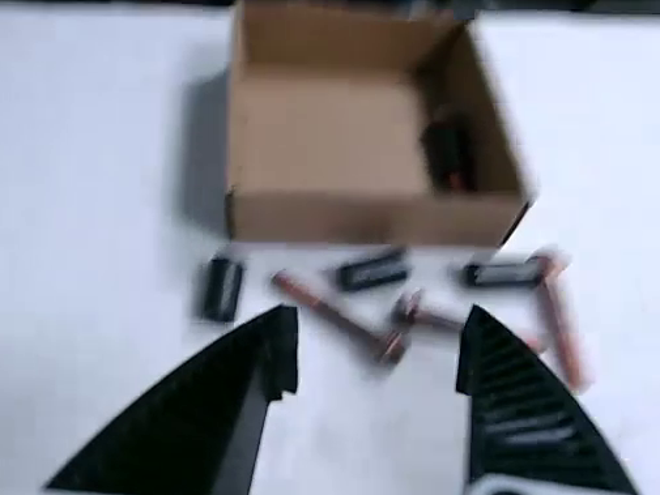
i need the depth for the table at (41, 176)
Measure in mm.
About 329 mm

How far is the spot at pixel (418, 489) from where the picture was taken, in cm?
About 25.6 cm

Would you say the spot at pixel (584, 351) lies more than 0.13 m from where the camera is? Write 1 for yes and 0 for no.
1

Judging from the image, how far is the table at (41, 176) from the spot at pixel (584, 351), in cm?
About 30.6 cm

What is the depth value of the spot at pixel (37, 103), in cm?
About 36.2 cm

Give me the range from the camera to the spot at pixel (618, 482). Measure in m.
About 0.081 m

